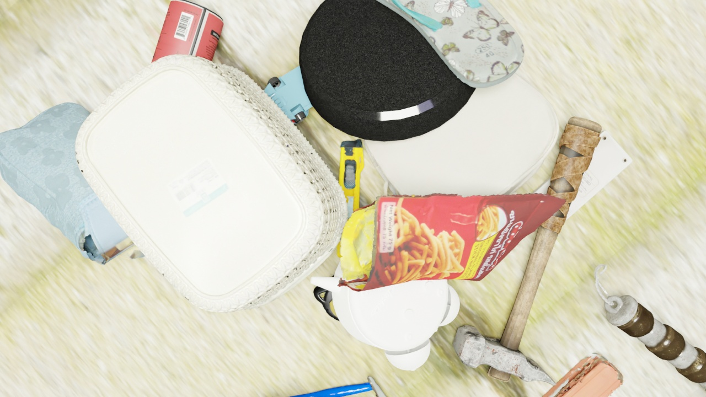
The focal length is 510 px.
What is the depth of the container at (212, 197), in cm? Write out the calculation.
Opposite edges: (129, 79), (296, 285)
Actual size parallel to the image plane ≈ 24.7 cm
Size in pixels = √((296 − 129)² + (285 − 79)²) = 265 px
Depth = focal length × actual size ÷ size in pixels = 510 × 24.7 ÷ 265 = 47.5 cm
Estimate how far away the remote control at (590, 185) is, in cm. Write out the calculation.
Opposite edges: (538, 193), (608, 131)
Actual size parallel to the image plane ≈ 11.2 cm
Size in pixels = √((608 − 538)² + (193 − 131)²) = 94 px
Depth = focal length × actual size ÷ size in pixels = 510 × 11.2 ÷ 94 = 60.8 cm
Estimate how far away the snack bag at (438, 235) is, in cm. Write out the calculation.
Opposite edges: (343, 228), (558, 210)
Actual size parallel to the image plane ≈ 21.4 cm
Size in pixels = √((558 − 343)² + (228 − 210)²) = 216 px
Depth = focal length × actual size ÷ size in pixels = 510 × 21.4 ÷ 216 = 50.5 cm
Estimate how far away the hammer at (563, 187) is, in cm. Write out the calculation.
Opposite edges: (570, 117), (502, 381)
Actual size parallel to the image plane ≈ 31.7 cm
Size in pixels = √((570 − 502)² + (381 − 117)²) = 273 px
Depth = focal length × actual size ÷ size in pixels = 510 × 31.7 ÷ 273 = 59.2 cm
